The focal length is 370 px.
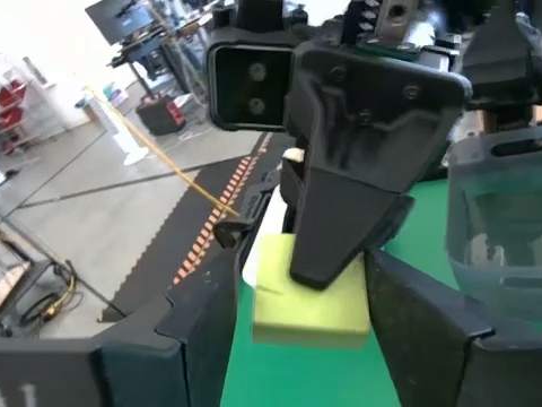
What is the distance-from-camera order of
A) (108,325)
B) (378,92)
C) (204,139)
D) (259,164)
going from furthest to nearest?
(204,139) → (259,164) → (108,325) → (378,92)

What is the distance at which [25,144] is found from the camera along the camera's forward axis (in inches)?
187.68

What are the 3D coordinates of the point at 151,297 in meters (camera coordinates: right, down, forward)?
(-0.637, 0.504, 1.941)

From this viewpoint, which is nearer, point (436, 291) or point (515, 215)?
point (436, 291)

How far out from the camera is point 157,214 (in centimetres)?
270.0

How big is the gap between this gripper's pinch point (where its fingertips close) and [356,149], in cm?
4.1

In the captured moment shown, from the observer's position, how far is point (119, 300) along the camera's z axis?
207.2 centimetres

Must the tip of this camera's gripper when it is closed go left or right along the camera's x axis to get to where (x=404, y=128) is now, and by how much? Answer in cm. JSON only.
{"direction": "right", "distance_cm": 3.4}

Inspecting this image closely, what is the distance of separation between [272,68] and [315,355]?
12.22 inches

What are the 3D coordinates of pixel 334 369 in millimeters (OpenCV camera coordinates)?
(63, 164, 361)

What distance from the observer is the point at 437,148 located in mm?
115

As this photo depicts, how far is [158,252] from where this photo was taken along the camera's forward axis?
2.277 m

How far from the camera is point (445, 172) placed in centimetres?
49.9

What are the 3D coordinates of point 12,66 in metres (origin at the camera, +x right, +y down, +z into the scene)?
(-3.094, -1.645, 4.334)

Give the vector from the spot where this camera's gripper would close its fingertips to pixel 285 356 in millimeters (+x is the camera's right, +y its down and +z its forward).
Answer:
(6, 146, 286)

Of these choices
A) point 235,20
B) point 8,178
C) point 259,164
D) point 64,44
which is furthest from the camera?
point 8,178

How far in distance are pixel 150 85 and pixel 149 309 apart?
185.35 inches

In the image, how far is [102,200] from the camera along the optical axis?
3.402m

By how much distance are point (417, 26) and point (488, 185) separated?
382 millimetres

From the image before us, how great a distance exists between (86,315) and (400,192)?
237.1 centimetres

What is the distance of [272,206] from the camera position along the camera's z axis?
48.5cm

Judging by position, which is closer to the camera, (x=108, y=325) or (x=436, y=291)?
(x=436, y=291)

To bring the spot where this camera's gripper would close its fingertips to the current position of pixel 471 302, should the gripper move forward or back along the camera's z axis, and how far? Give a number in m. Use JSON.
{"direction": "back", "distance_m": 0.038}

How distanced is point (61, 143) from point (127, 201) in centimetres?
266.1

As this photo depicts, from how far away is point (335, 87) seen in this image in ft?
0.385

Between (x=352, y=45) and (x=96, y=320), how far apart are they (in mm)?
2265

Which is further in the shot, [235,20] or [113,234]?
[113,234]
